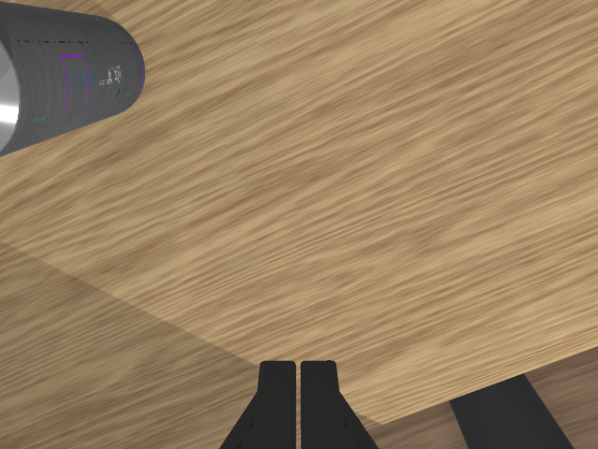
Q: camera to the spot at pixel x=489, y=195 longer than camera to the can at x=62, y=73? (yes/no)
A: Yes.
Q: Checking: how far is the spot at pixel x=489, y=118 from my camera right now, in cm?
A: Looks like 27.7 centimetres.
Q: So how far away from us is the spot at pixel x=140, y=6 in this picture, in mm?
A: Depth: 259 millimetres.
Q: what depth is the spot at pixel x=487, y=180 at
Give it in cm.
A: Approximately 29.0 centimetres.
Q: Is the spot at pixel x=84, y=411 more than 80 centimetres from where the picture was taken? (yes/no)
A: No.
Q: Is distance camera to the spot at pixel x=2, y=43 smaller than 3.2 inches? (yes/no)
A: No.
